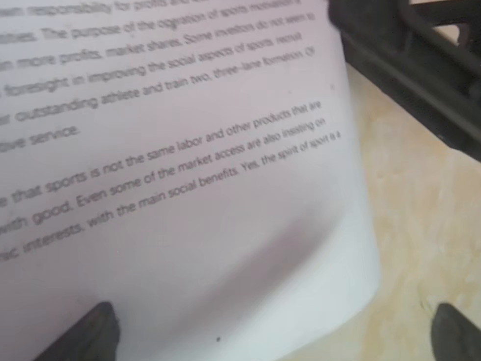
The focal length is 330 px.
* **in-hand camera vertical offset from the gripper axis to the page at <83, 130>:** 5 cm up
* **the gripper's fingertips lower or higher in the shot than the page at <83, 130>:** lower
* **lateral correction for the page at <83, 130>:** left
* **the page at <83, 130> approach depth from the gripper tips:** 2 cm
